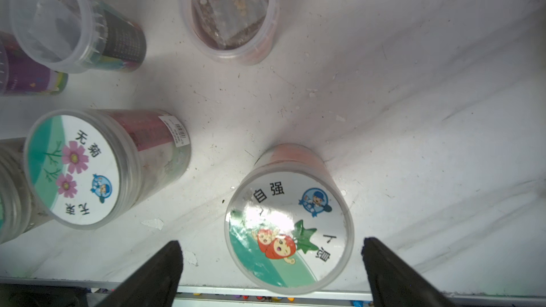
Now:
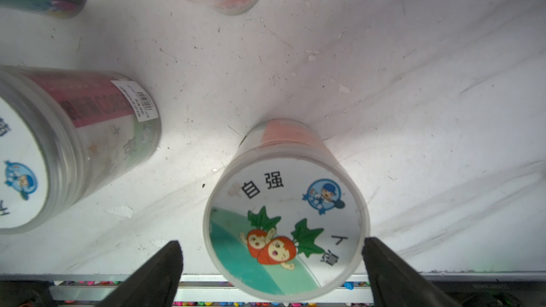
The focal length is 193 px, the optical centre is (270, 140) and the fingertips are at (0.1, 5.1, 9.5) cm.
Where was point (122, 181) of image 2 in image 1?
[157, 197]
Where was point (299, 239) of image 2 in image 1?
[297, 237]
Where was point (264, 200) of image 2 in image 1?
[270, 204]
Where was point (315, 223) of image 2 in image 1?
[309, 224]
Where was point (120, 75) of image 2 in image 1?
[164, 112]
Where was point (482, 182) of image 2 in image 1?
[478, 200]
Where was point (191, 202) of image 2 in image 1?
[212, 216]
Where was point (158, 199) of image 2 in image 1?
[185, 213]
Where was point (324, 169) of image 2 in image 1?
[314, 180]
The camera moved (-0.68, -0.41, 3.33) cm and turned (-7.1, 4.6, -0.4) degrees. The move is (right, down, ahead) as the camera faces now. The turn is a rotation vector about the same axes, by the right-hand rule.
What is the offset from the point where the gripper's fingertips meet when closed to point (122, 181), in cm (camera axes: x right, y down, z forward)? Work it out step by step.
Match in image 1: (157, 197)
Lens distortion: small
Without the rotation = (157, 197) rotated by (7.1, -4.6, 0.4) degrees = (138, 173)
Parallax in x = 138 - 122 = 16 px
Pixels from centre = 138 - 270 = -132 px
Depth = (focal length · move right - pixels from centre · move ahead) / parallax = (193 · (-0.68) - (-132) · 3.33) / 16 = (-131.24 - (-439.56)) / 16 = 308.32 / 16 = 19.3 cm
Right of the camera ≈ -14.9 cm
Down from the camera ≈ 3.9 cm
From the fingertips = (right, down, depth) - fingertips = (-14.9, 3.9, 19.3) - (0.1, 5.1, 9.5) = (-15.0, -1.2, 9.8) cm
Is that point where the fingertips would close? no
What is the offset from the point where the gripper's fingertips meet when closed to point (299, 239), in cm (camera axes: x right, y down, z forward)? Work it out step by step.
Match in image 1: (297, 237)
Lens distortion: small
Without the rotation = (297, 237) rotated by (7.1, -4.6, 0.4) degrees = (280, 208)
Parallax in y = 208 - 239 = -31 px
Pixels from centre = 208 - 140 = 68 px
Depth = (focal length · move down - pixels from centre · move ahead) / parallax = (193 · (-0.41) - 68 · 3.33) / (-31) = (-79.13 - 226.44) / (-31) = -305.57 / (-31) = 9.9 cm
Right of the camera ≈ 1.4 cm
Down from the camera ≈ 4.7 cm
From the fingertips = (right, down, depth) - fingertips = (1.4, 4.7, 9.9) - (0.1, 5.1, 9.5) = (1.3, -0.4, 0.4) cm
Is that point where the fingertips would close? yes
